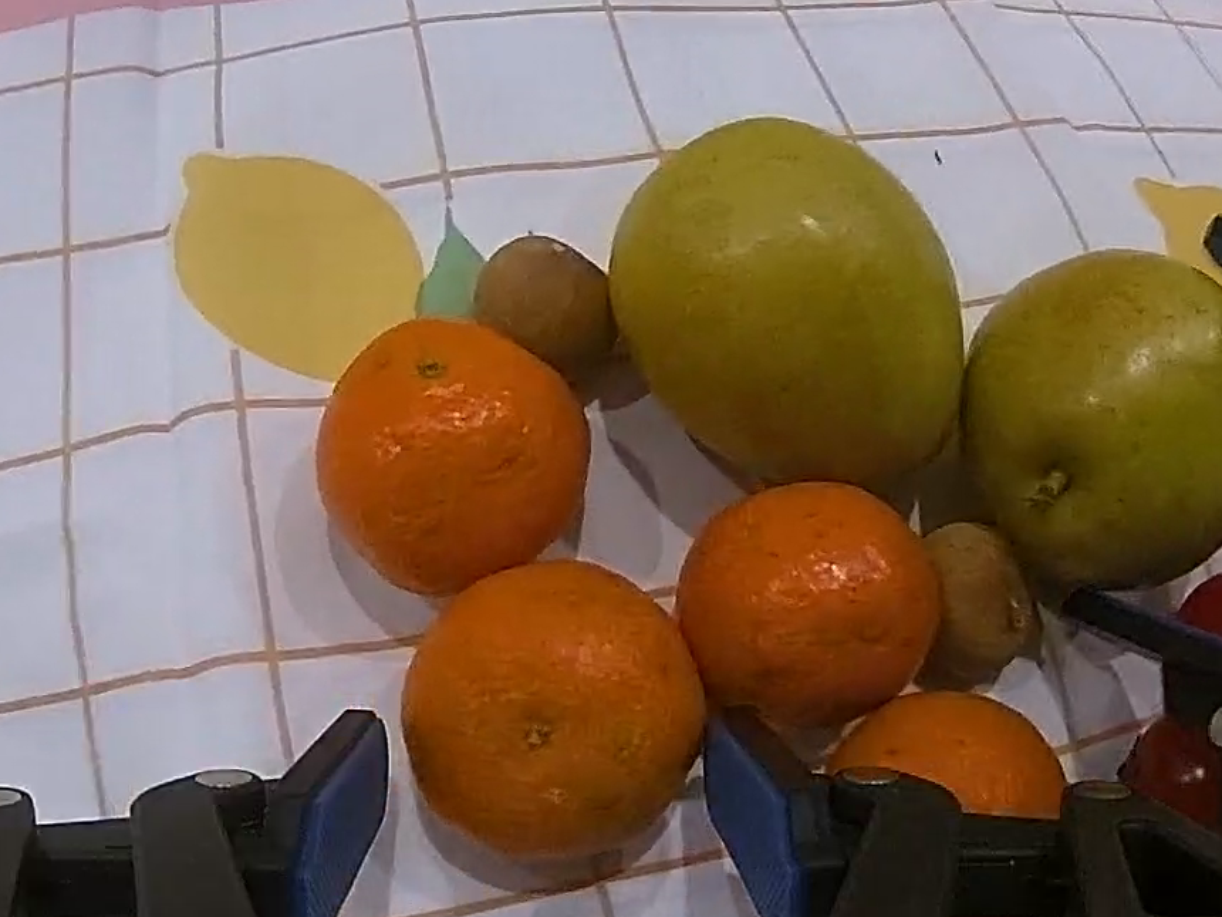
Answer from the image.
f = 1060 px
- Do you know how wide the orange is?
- 4.5 cm
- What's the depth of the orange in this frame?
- 14.6 cm
